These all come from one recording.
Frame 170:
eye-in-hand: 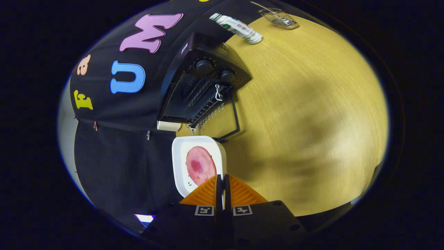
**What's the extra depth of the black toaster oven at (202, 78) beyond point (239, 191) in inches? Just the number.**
5.3

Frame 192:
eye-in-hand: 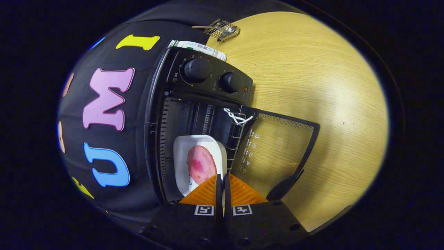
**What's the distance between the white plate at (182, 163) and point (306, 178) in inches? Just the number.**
9.7

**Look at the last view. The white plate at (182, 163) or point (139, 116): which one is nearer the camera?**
white plate at (182, 163)

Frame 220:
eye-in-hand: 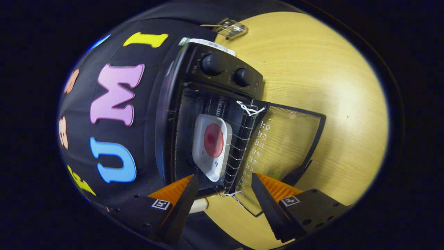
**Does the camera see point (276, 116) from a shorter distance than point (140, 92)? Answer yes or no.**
yes

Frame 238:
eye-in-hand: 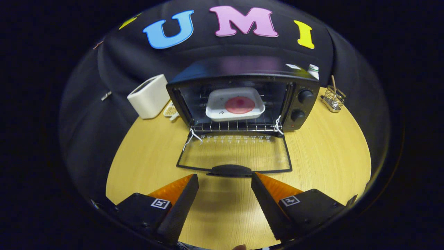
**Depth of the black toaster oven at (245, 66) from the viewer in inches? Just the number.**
8.4

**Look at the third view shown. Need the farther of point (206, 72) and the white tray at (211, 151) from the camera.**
white tray at (211, 151)

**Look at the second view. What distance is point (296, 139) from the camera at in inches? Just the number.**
6.5

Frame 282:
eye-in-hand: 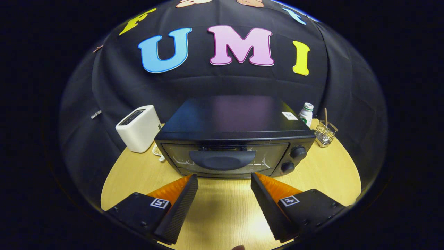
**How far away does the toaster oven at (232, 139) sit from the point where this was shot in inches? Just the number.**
7.0

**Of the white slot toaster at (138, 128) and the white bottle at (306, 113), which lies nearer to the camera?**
white bottle

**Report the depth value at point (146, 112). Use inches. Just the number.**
16.4

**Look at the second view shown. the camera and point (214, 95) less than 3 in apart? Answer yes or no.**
no

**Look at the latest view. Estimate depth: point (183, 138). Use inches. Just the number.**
7.2

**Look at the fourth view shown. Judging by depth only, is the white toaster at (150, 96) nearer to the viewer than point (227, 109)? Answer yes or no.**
no

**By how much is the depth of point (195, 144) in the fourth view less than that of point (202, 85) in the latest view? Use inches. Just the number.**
11.6

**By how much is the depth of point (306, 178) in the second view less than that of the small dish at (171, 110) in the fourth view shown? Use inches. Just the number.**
12.3

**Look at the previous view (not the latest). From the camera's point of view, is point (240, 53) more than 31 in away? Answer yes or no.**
no

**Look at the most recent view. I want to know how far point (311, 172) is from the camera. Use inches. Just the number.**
10.6

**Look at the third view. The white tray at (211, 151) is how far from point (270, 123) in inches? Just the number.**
5.6

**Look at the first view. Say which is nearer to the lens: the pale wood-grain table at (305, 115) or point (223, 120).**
pale wood-grain table at (305, 115)

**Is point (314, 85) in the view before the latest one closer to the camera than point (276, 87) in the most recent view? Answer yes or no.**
yes

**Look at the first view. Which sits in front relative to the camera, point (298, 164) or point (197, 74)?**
point (298, 164)

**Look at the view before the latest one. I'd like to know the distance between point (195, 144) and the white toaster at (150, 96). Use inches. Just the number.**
13.2

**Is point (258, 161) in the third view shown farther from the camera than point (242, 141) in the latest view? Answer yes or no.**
yes

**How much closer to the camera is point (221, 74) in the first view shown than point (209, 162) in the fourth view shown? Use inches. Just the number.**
2.1

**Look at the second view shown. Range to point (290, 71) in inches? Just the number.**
6.5

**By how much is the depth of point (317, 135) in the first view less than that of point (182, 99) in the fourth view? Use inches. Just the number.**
3.9

